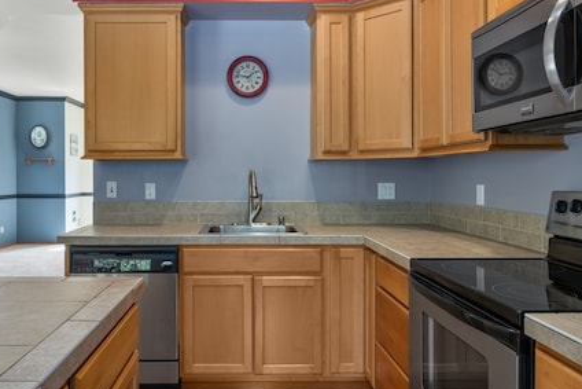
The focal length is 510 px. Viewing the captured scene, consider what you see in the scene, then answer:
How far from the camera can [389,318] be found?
242 cm

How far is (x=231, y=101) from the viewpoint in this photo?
3407mm

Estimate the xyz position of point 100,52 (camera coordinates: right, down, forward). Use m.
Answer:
(-1.14, -0.84, 2.94)

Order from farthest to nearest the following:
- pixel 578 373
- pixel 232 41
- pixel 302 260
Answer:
1. pixel 232 41
2. pixel 302 260
3. pixel 578 373

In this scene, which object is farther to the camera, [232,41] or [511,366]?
[232,41]

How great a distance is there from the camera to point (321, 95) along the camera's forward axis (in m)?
3.13

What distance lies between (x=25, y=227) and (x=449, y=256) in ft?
27.0

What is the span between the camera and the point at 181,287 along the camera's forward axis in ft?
8.91

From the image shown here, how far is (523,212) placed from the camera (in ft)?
7.86

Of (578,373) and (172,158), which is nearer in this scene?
(578,373)

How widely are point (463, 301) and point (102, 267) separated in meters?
1.87

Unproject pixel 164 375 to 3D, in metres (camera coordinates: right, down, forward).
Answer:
(-0.70, 1.00, 2.71)

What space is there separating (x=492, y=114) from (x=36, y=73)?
21.1ft

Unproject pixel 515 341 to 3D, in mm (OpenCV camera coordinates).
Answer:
(537, 356, 1274)

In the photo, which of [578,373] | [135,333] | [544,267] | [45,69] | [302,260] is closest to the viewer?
[578,373]

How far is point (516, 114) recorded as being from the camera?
1.79 m

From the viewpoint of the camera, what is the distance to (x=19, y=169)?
8391 millimetres

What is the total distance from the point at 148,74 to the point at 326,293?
5.39ft

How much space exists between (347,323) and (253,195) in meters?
1.00

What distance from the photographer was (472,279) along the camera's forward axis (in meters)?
1.64

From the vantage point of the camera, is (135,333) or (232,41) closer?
(135,333)

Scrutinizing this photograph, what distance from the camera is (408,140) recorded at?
296 cm

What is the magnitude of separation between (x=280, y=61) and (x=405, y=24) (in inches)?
34.3
